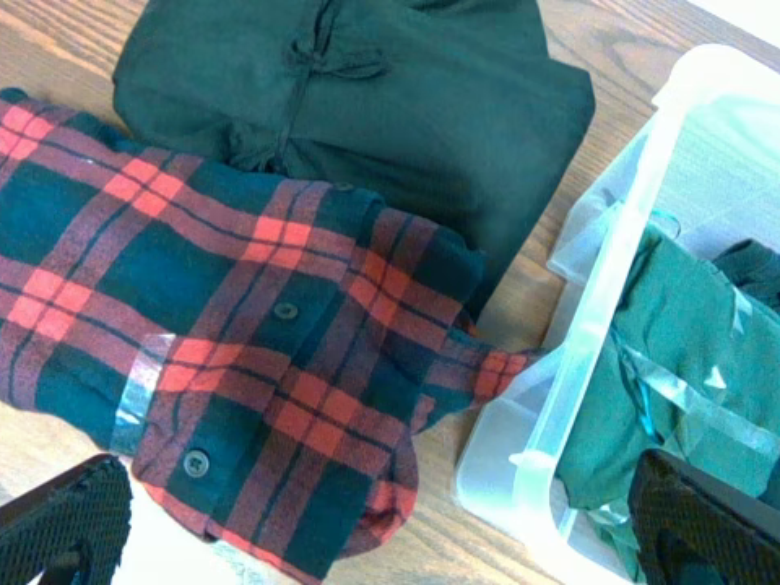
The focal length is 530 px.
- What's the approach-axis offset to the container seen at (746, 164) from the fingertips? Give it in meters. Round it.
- 0.25 meters
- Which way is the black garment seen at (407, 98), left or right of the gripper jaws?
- right
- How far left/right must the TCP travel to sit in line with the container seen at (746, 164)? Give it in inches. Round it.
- right: 9 inches
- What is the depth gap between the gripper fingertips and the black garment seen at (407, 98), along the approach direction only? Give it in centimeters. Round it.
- 27 centimeters
